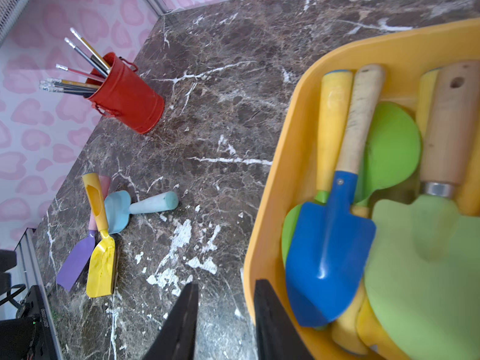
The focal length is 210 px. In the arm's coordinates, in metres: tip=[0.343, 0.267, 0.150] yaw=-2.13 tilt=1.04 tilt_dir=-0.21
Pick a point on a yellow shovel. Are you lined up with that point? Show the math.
Yellow shovel: pixel (101, 266)
Where the gripper would land if lowered vertically: (285, 294)
Error right in the image ≈ -0.330 m
Error up in the image ≈ 0.037 m
Image right, in the arm's axes = (cos(yaw), sin(yaw)) = (cos(-2.13), sin(-2.13)) = (-0.531, -0.848)
Image up, in the arm's axes = (-sin(yaw), cos(yaw)) = (0.848, -0.531)
Move = error right · image right + error up · image up = -0.330 · (-0.531, -0.848) + 0.037 · (0.848, -0.531) = (0.207, 0.260) m
Goal = tip + move = (0.343, 0.267) + (0.207, 0.260) = (0.550, 0.527) m
Distance to move = √(0.207² + 0.260²) = 0.332 m
Lined up (within 0.02 m)? 0.332 ≥ 0.02, so no
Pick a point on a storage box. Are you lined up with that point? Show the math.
Storage box: pixel (280, 171)
Where the gripper would land if lowered vertically: (285, 294)
Error right in the image ≈ 0.017 m, after correcting for the viewing angle (in raw pixels, the point is left of the landing spot)
Error up in the image ≈ 0.091 m
Image right, in the arm's axes = (cos(yaw), sin(yaw)) = (cos(-2.13), sin(-2.13)) = (-0.531, -0.848)
Image up, in the arm's axes = (-sin(yaw), cos(yaw)) = (0.848, -0.531)
Move = error right · image right + error up · image up = 0.017 · (-0.531, -0.848) + 0.091 · (0.848, -0.531) = (0.068, -0.063) m
Goal = tip + move = (0.343, 0.267) + (0.068, -0.063) = (0.411, 0.204) m
Distance to move = √(0.068² + (-0.063)²) = 0.093 m
Lined up (within 0.02 m)? 0.093 ≥ 0.02, so no
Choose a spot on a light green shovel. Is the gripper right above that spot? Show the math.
Light green shovel: pixel (438, 279)
Where the gripper would land if lowered vertically: (285, 294)
Error right in the image ≈ 0.103 m
Error up in the image ≈ 0.008 m
Image right, in the arm's axes = (cos(yaw), sin(yaw)) = (cos(-2.13), sin(-2.13)) = (-0.531, -0.848)
Image up, in the arm's axes = (-sin(yaw), cos(yaw)) = (0.848, -0.531)
Move = error right · image right + error up · image up = 0.103 · (-0.531, -0.848) + 0.008 · (0.848, -0.531) = (-0.048, -0.092) m
Goal = tip + move = (0.343, 0.267) + (-0.048, -0.092) = (0.295, 0.175) m
Distance to move = √((-0.048)² + (-0.092)²) = 0.104 m
Lined up (within 0.02 m)? 0.104 ≥ 0.02, so no
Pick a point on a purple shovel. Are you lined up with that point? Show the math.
Purple shovel: pixel (76, 263)
Where the gripper would land if lowered vertically: (285, 294)
Error right in the image ≈ -0.384 m
Error up in the image ≈ 0.043 m
Image right, in the arm's axes = (cos(yaw), sin(yaw)) = (cos(-2.13), sin(-2.13)) = (-0.531, -0.848)
Image up, in the arm's axes = (-sin(yaw), cos(yaw)) = (0.848, -0.531)
Move = error right · image right + error up · image up = -0.384 · (-0.531, -0.848) + 0.043 · (0.848, -0.531) = (0.240, 0.303) m
Goal = tip + move = (0.343, 0.267) + (0.240, 0.303) = (0.583, 0.570) m
Distance to move = √(0.240² + 0.303²) = 0.387 m
Lined up (within 0.02 m)? 0.387 ≥ 0.02, so no
